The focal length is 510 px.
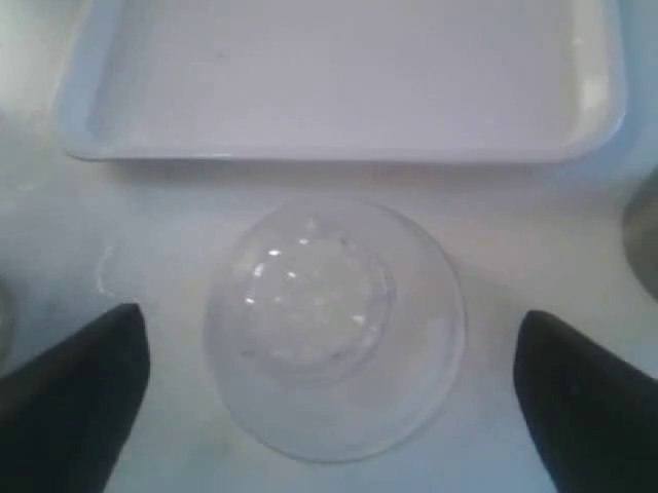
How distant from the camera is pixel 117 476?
0.575ft

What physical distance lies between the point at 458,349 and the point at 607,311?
0.049 metres

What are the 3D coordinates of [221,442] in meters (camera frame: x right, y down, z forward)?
(-0.036, 0.074, 0.173)

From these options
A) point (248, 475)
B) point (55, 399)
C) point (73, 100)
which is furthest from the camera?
point (73, 100)

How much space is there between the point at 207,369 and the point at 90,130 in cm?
12.3

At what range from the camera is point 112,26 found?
0.253 m

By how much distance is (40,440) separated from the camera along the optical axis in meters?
0.080

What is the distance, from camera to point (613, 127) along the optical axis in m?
0.186

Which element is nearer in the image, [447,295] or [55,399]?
[55,399]

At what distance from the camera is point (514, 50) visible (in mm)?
205

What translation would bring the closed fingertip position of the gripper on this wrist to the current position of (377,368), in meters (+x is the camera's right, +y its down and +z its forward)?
(0.015, 0.015, 0.052)

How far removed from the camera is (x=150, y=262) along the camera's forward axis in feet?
0.667

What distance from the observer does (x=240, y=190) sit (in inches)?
8.18

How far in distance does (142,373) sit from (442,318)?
9.9 cm

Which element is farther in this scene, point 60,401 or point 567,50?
point 567,50

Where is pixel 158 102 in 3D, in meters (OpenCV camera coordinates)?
(-0.076, -0.055, 0.230)

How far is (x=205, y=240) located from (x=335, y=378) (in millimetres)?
75

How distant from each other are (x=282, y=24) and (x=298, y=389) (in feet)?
0.525

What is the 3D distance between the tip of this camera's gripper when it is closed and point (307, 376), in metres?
0.059

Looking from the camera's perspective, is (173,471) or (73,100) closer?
(173,471)

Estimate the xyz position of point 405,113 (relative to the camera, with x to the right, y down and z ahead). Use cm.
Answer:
(3.1, -4.5, 20.4)

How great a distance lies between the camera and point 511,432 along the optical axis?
158 millimetres

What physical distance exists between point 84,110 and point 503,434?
218 millimetres

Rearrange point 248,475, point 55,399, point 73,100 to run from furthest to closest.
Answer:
1. point 73,100
2. point 248,475
3. point 55,399

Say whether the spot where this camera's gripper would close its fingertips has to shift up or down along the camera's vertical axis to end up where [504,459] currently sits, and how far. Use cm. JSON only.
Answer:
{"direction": "down", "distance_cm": 3.8}

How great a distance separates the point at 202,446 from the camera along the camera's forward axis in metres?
0.173

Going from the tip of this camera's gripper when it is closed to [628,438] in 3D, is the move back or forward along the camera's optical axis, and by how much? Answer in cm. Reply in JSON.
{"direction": "back", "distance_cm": 3.8}
